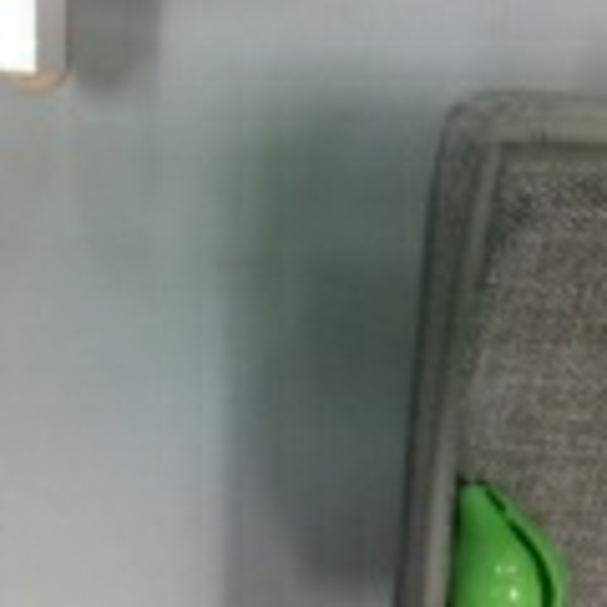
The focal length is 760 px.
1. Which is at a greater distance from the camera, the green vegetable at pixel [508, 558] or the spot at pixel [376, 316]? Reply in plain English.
Given the green vegetable at pixel [508, 558] and the spot at pixel [376, 316], the farther one from the lens is the spot at pixel [376, 316].
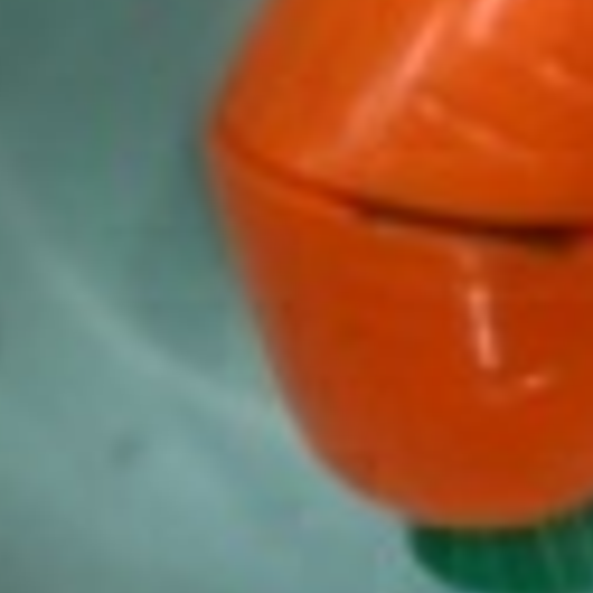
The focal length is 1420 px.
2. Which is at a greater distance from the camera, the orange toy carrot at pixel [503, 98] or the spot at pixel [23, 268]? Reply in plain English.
Given the orange toy carrot at pixel [503, 98] and the spot at pixel [23, 268], the farther one from the lens is the spot at pixel [23, 268].
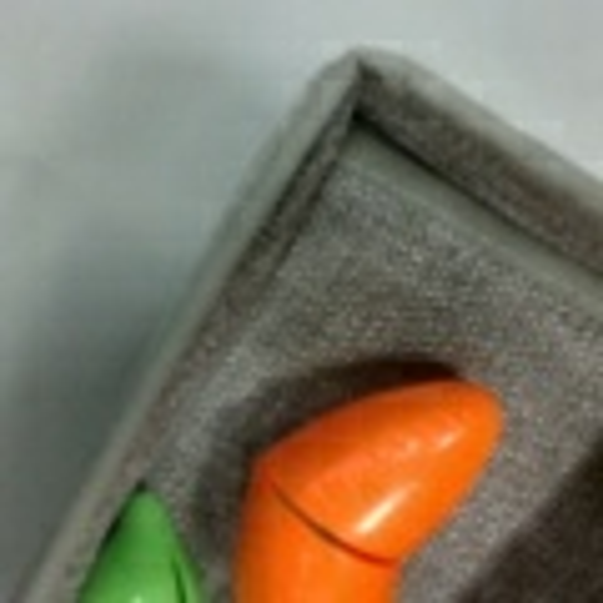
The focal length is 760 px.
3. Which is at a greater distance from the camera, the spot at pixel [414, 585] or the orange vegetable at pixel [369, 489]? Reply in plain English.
Given the spot at pixel [414, 585] and the orange vegetable at pixel [369, 489], the farther one from the lens is the spot at pixel [414, 585].
